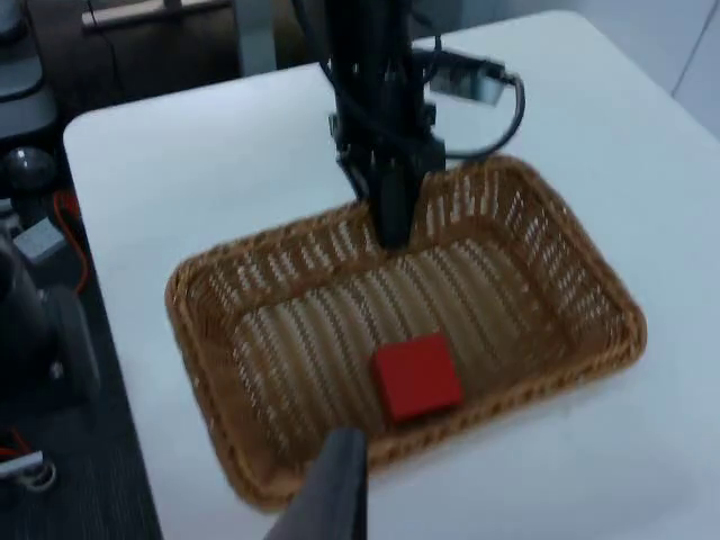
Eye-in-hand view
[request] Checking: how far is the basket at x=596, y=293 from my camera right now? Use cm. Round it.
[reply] It's about 56 centimeters away.
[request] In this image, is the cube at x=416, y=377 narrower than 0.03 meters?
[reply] No
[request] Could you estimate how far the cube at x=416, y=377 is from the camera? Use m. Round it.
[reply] Close to 0.53 meters.
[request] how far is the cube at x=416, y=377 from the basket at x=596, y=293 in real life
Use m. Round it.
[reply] The distance is about 0.17 meters.
